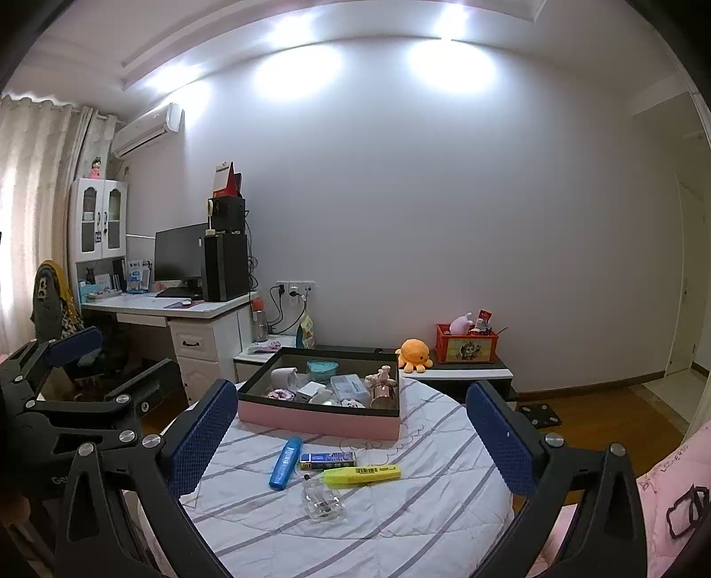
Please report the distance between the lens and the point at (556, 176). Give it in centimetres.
124.8 centimetres
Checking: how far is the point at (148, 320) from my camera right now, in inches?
48.4 inches
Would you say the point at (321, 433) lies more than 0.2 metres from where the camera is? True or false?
true
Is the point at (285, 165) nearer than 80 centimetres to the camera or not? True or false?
false
